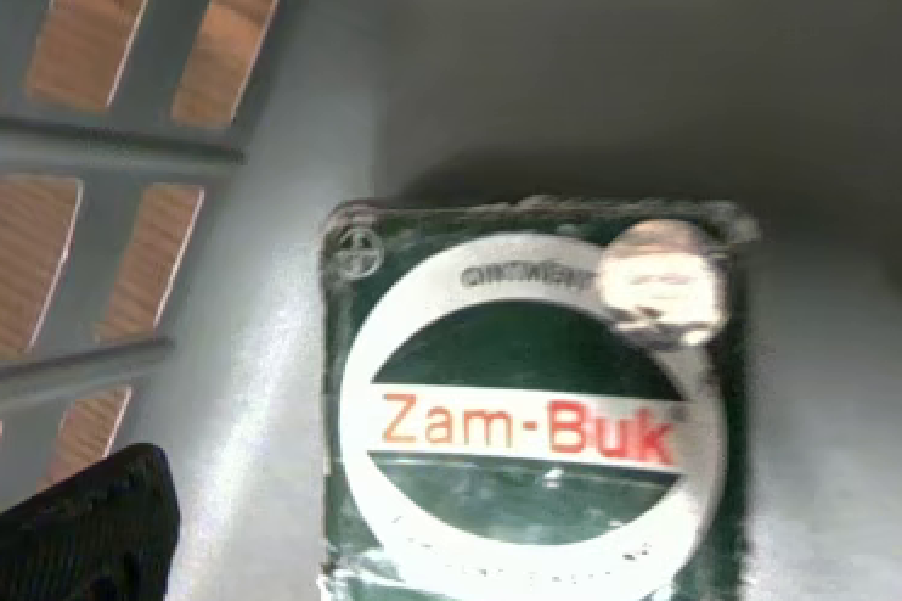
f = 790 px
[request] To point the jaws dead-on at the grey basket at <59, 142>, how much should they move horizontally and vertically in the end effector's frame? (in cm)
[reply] left 6.0 cm and up 3.7 cm
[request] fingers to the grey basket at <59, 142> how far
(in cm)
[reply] 7.4 cm
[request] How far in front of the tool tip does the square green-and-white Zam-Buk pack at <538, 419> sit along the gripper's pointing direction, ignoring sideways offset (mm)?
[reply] 12 mm
